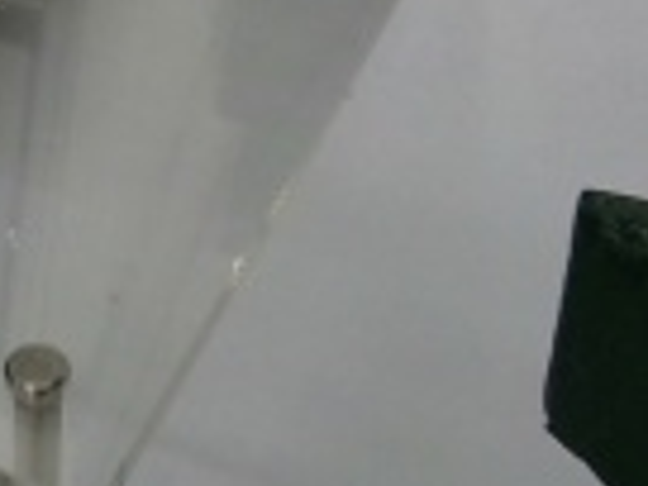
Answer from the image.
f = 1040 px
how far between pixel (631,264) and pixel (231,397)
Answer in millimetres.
116
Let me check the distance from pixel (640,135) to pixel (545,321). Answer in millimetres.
57
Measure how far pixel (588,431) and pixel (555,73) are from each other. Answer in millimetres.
173
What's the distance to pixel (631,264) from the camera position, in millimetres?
91
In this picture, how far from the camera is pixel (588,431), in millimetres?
98
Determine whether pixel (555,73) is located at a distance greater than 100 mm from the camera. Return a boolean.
True
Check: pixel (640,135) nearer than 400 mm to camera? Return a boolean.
True
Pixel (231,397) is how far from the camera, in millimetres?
196
